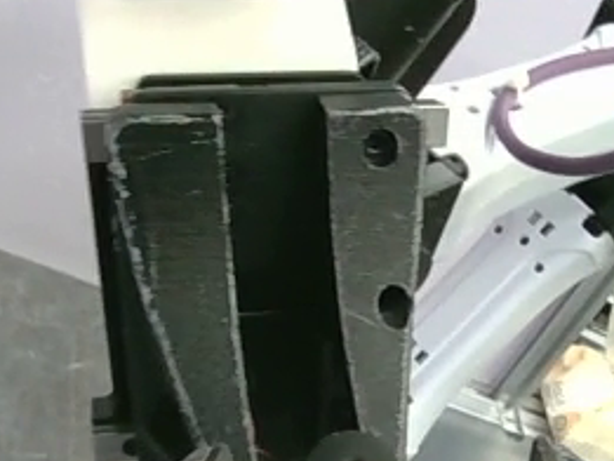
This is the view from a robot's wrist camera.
10 centimeters — is the point at <295, 396> closer than that to the camera? No
Estimate the camera's range to the point at <481, 309>. In centimeters, please. ~53.9 centimeters
Is the point at <34, 295> in front of the point at <354, 285>, as seen from the camera? No
What's the camera's distance to the point at <59, 203> in centimeters? ~83.2 centimeters
Relative to the camera, is the point at <59, 139> nearer than the point at <325, 144>? No
Could you tell me how far apart the point at <59, 203> and the point at <354, 285> really are in centimeters? ~68.2 centimeters
